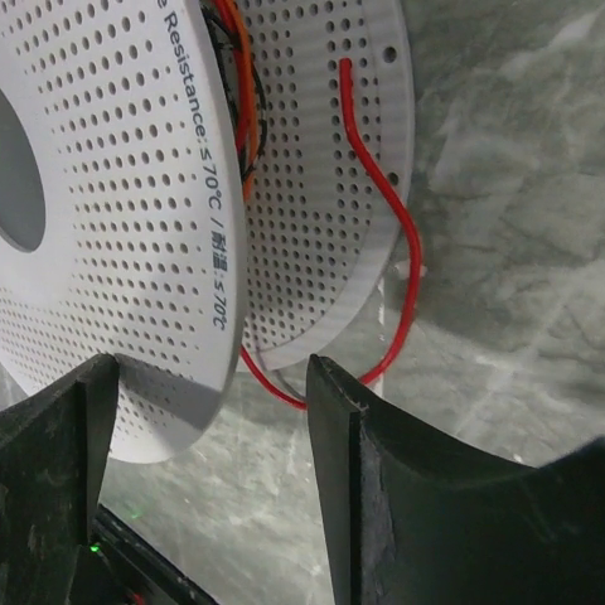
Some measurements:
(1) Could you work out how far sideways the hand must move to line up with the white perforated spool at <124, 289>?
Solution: Left 2cm.
